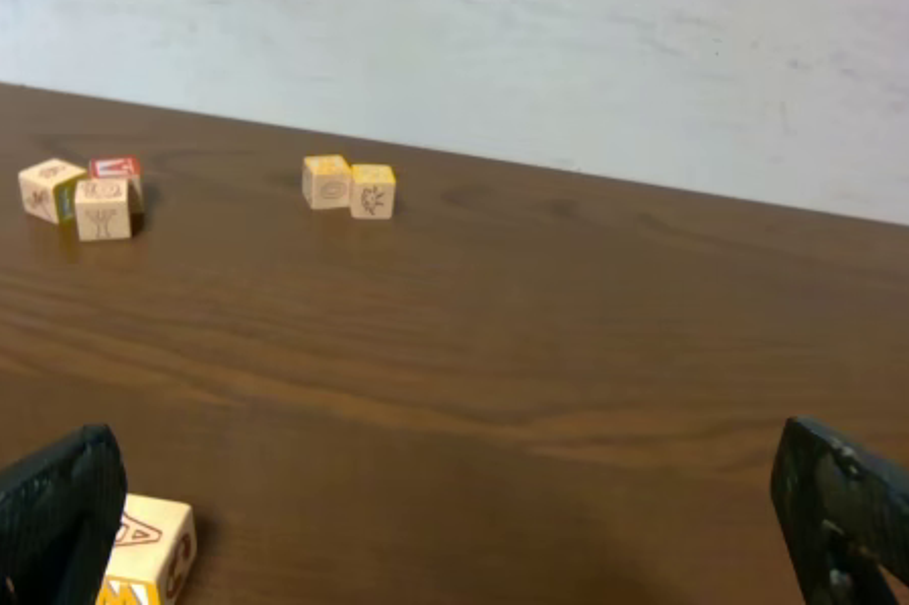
Q1. Would a leftward sideways sweep of the gripper, in the camera's view, be the direction that could clip the cream cube at (x=104, y=222)?
A1. yes

Q2. After mirroring the image top-to-bottom, is the cream cube at (x=104, y=222) on the right or left side?
A2. left

